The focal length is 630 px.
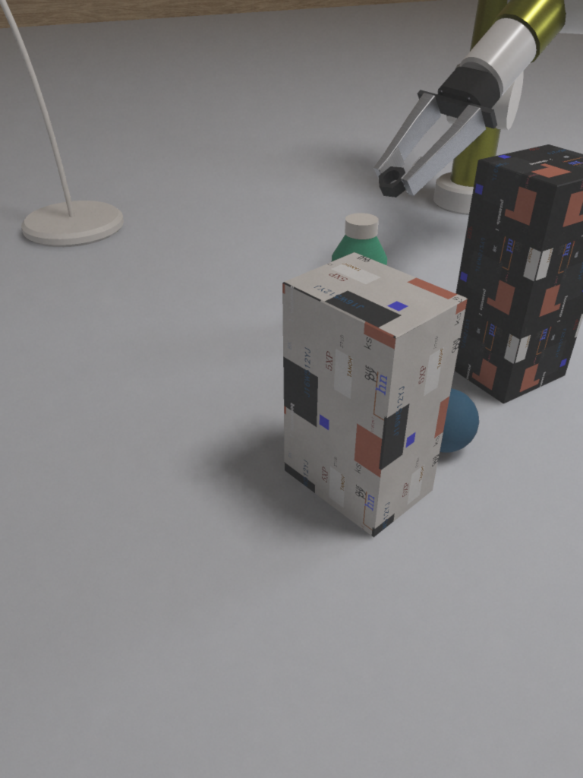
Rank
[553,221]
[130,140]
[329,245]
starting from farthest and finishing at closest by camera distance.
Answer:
1. [130,140]
2. [329,245]
3. [553,221]

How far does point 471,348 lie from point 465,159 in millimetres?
444

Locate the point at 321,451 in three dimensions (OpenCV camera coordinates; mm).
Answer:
(20, 43, 430)

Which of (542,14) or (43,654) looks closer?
(43,654)

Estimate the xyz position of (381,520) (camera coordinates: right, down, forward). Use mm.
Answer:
(60, 88, 422)

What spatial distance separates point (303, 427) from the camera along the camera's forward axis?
0.434 m

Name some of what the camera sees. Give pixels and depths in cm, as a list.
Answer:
- box (367, 385): 36.6 cm

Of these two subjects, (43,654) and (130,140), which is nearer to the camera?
(43,654)

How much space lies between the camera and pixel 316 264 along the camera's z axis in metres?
0.776

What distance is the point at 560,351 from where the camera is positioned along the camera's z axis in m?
0.552

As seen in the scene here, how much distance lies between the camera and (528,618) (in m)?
0.376

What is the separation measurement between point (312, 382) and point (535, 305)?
0.683 feet

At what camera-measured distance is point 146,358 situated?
1.987 feet

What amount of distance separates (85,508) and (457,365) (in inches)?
13.54

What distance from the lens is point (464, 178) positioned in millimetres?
899

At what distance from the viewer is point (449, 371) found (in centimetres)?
39.4

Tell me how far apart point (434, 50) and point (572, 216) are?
6.571 feet

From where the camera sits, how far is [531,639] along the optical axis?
1.196 ft
